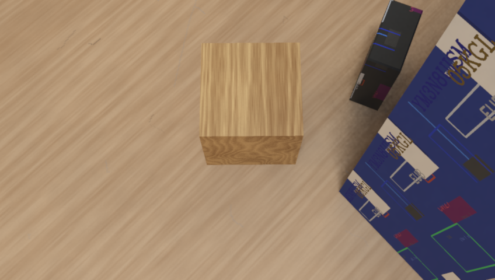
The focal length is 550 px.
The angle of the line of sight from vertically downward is 18 deg.
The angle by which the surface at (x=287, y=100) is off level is 0 deg.
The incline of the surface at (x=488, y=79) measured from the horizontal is 90 deg.
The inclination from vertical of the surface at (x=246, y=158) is 0 deg.
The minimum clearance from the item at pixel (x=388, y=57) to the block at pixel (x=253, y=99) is 3.1 centimeters.
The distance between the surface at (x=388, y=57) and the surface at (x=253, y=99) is 6.7 centimeters.
